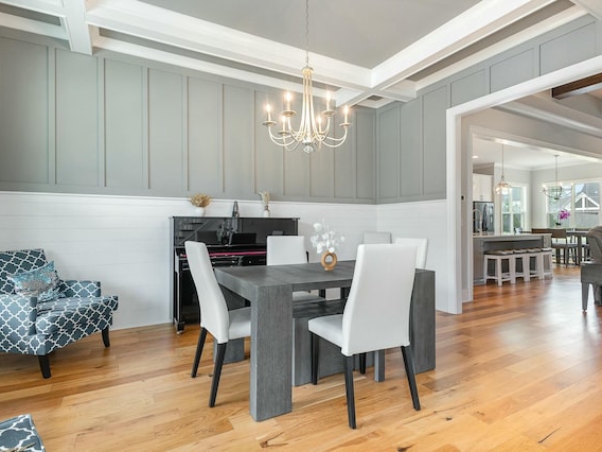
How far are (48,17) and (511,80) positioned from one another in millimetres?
4506

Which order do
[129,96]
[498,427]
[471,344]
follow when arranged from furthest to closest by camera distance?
[129,96] → [471,344] → [498,427]

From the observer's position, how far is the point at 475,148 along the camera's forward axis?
337 inches

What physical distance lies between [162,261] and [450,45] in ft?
12.1

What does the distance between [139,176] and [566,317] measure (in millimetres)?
5021

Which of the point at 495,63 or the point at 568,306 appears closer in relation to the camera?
the point at 495,63

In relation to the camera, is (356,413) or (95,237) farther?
(95,237)

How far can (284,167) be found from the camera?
4738 mm

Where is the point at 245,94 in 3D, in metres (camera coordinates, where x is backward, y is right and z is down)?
(-4.43, -0.69, -1.63)

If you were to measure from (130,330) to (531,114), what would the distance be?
253 inches

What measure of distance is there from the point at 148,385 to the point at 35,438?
4.44 ft

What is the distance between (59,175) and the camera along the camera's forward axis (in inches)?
137

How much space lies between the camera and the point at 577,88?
471 centimetres

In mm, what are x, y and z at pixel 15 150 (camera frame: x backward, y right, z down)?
(-3289, -2650, -703)

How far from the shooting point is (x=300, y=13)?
3.21m

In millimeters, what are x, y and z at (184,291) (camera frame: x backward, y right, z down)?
(-3653, -1194, 671)

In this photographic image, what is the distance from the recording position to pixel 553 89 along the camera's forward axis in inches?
201

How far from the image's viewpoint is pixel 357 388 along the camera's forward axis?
7.76 feet

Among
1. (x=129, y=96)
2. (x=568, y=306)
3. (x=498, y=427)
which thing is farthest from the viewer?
(x=568, y=306)

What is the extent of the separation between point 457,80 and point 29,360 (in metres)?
5.14

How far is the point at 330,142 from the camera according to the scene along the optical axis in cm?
514

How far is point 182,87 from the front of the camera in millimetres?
4035

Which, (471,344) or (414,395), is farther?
(471,344)
